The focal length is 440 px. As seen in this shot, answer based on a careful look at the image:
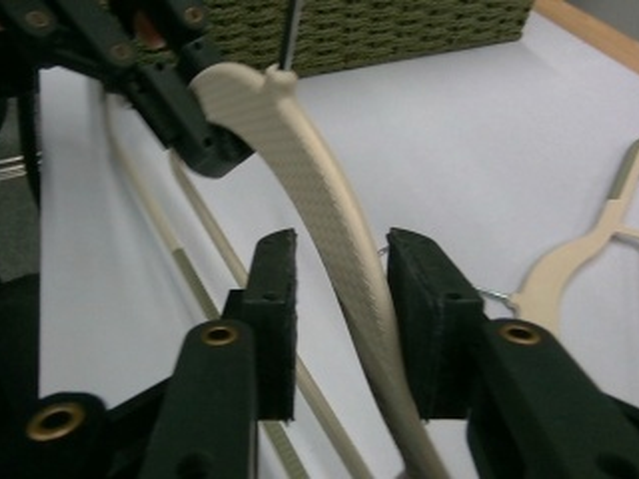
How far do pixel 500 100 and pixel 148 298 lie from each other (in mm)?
310

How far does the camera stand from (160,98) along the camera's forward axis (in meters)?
0.134

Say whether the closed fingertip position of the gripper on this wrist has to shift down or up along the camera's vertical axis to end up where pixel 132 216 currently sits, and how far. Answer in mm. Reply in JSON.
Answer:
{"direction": "up", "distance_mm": 21}

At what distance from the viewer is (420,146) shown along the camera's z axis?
1.049 feet

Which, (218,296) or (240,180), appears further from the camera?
(240,180)

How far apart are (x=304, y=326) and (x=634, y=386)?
0.159 metres

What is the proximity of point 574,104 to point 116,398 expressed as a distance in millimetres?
390

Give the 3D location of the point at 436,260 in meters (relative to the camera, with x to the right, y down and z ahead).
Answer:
(0.023, 0.004, 0.087)

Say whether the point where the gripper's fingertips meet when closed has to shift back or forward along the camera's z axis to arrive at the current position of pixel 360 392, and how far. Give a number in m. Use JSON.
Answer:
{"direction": "forward", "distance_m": 0.090}

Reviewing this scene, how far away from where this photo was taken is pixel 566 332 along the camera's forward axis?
0.226m

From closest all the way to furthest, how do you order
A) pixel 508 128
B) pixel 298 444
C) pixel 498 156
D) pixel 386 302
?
pixel 386 302 → pixel 298 444 → pixel 498 156 → pixel 508 128

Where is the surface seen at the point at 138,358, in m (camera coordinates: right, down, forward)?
(-0.088, 0.058, 0.208)

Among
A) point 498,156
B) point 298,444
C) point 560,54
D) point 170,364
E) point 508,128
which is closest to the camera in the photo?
point 298,444

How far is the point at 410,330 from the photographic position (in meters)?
0.084

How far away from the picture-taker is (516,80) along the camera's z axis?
38.1 centimetres

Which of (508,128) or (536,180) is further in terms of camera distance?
(508,128)

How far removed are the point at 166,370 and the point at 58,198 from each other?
0.148 meters

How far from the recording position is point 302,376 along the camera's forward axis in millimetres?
205

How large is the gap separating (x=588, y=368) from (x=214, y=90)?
0.695 ft

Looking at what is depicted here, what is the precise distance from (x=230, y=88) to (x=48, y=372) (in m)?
0.167

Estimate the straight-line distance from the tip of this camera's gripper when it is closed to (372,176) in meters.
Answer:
0.194

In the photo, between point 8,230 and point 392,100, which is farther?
point 8,230

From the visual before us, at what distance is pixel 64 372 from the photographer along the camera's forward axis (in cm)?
20.1

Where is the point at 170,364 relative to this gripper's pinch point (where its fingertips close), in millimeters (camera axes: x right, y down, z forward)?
(-77, 54, 94)

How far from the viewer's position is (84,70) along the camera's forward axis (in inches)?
5.21

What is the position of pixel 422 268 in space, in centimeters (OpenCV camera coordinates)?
(2.0, 0.6, 8.4)

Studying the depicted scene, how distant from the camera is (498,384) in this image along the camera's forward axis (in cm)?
6.4
